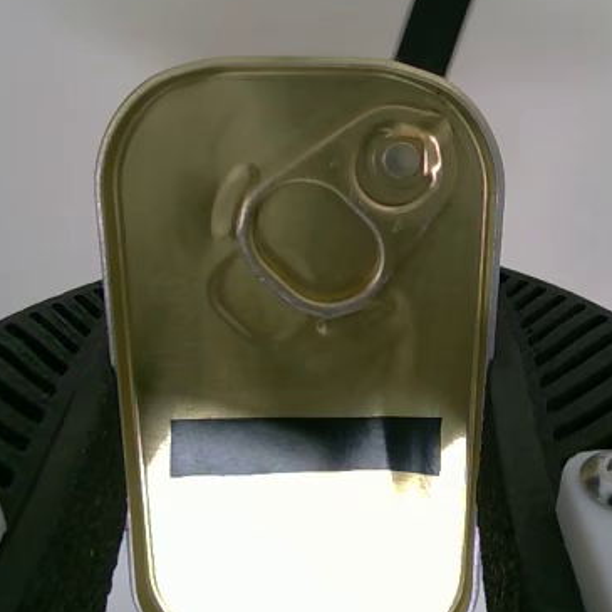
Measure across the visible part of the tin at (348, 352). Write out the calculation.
Physical size ≈ 5.3 cm
Endpoints: (113, 352), (492, 352)
Size in the image = 492 - 113 = 379 px
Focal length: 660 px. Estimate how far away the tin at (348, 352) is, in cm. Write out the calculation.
Distance = focal length * physical size / size in the image = 660 * 5.3 / 379 = 9.2 cm
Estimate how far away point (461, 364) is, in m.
0.094
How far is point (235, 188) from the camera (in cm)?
8.9
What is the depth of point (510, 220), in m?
0.226
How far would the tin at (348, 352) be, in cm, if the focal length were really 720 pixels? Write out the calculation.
Distance = focal length * physical size / size in the image = 720 * 5.3 / 379 = 10.1 cm
